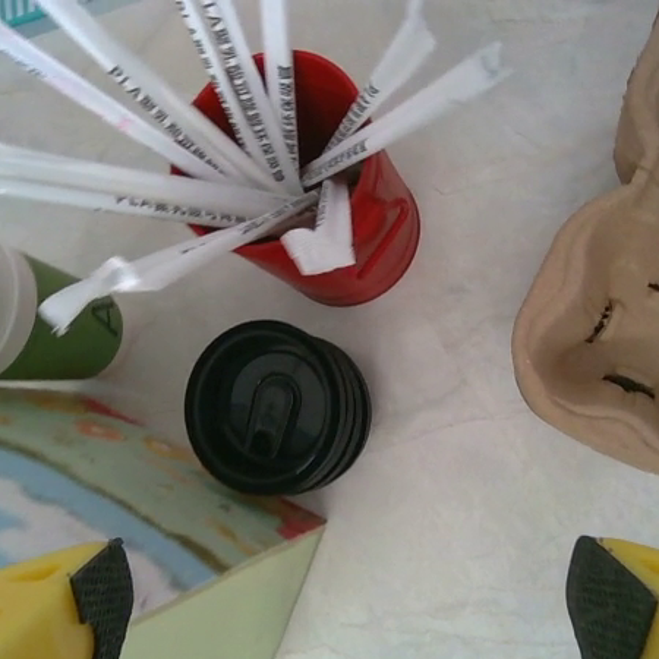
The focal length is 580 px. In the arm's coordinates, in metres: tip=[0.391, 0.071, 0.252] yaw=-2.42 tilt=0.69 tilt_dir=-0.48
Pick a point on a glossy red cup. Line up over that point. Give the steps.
Glossy red cup: pixel (385, 218)
Where the gripper would land: (471, 487)
Error right in the picture ≈ -0.026 m
Error up in the picture ≈ 0.124 m
Picture right, in the arm's axes = (cos(yaw), sin(yaw)) = (cos(-2.42), sin(-2.42)) = (-0.751, -0.661)
Picture up, in the arm's axes = (-sin(yaw), cos(yaw)) = (0.661, -0.751)
Move = error right * picture right + error up * picture up = -0.026 * (-0.751, -0.661) + 0.124 * (0.661, -0.751) = (0.101, -0.076) m
New position = tip + move = (0.391, 0.071) + (0.101, -0.076) = (0.492, -0.005) m
Length of the move = sqrt(0.101^2 + (-0.076)^2) = 0.126 m
Lined up already (within 0.02 m)? 0.126 >= 0.02, so no
